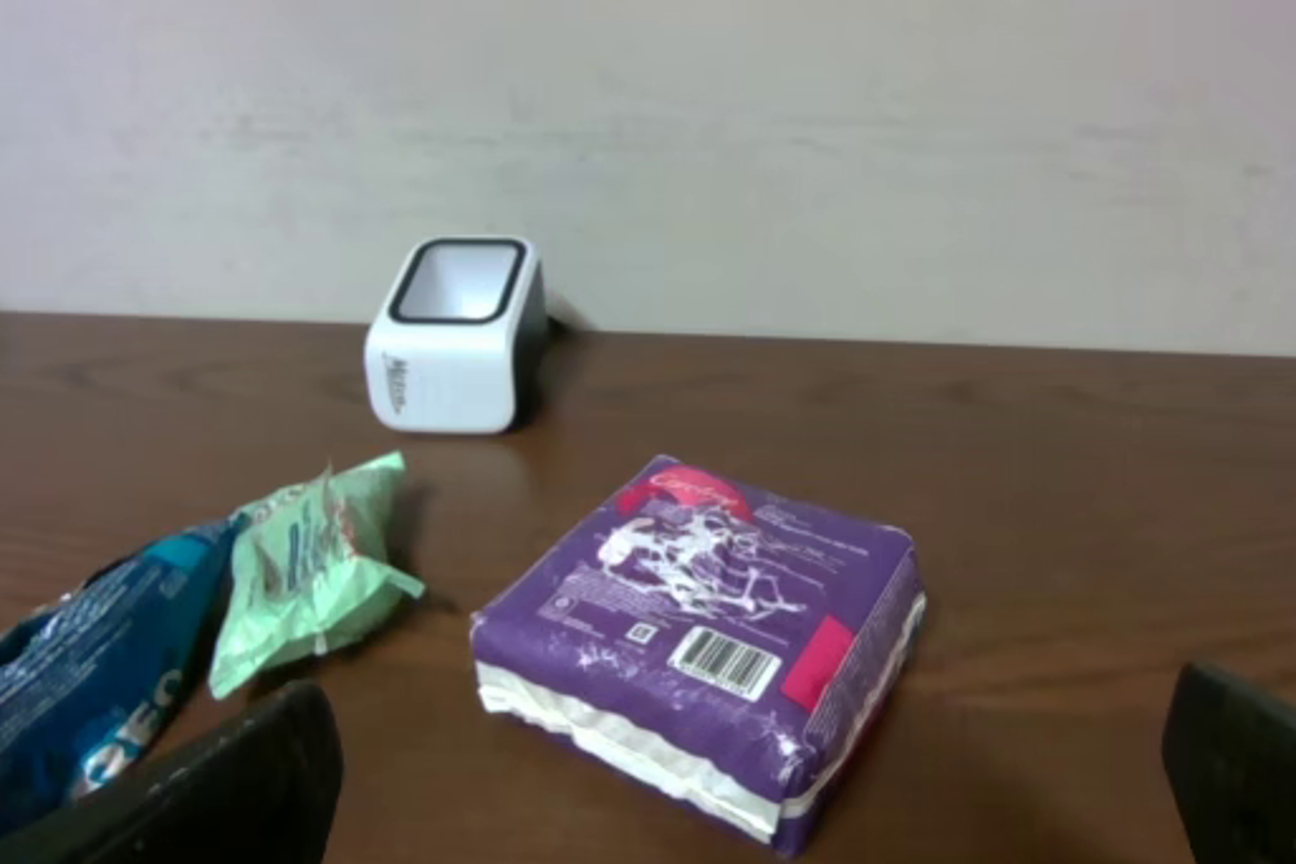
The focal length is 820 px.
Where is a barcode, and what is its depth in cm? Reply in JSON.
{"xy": [713, 658], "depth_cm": 25.4}
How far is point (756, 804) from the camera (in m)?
0.248
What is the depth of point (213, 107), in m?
0.568
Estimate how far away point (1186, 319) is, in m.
0.572
